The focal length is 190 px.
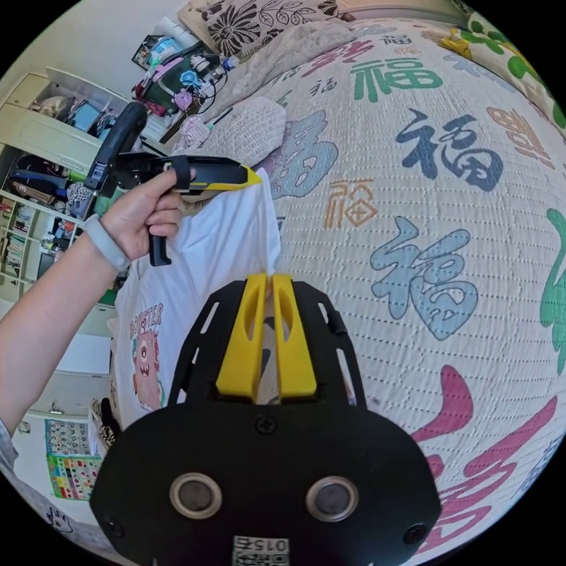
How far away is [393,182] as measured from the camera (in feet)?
0.394

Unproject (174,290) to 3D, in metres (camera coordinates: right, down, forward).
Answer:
(-0.158, 0.012, 0.247)

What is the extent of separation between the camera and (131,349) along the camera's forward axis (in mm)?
322

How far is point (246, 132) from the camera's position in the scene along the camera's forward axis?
0.187 m

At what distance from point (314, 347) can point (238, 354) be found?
1.19 inches

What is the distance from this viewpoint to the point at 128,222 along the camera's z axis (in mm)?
144

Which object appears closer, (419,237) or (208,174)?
(419,237)

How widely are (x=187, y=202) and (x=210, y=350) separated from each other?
33.9 centimetres

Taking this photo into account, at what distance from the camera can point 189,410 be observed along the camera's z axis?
45 mm

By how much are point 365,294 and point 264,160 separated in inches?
8.34

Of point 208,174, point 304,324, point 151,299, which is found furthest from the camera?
point 151,299

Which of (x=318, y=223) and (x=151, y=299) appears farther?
(x=151, y=299)

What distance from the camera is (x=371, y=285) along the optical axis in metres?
0.118

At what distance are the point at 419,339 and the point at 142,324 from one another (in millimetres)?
420

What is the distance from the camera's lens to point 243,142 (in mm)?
192

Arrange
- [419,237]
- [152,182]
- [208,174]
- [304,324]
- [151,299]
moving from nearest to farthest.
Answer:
[304,324]
[419,237]
[152,182]
[208,174]
[151,299]

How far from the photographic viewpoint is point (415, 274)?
0.103 metres

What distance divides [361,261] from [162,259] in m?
0.212

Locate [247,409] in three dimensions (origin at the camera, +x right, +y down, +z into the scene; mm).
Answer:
(-10, 38, 48)

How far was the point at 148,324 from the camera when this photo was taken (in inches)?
11.45

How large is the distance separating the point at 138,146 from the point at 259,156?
4.555ft

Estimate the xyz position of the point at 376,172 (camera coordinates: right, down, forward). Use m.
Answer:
(0.079, -0.090, 0.129)
